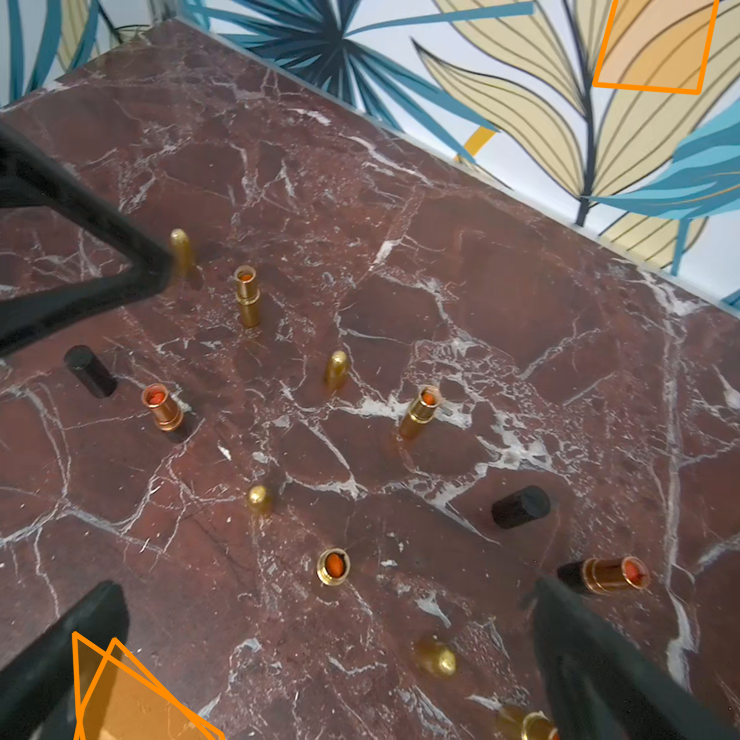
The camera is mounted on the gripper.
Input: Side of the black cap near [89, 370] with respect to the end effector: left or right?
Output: left
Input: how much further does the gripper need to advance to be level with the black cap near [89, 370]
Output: 20.9 cm
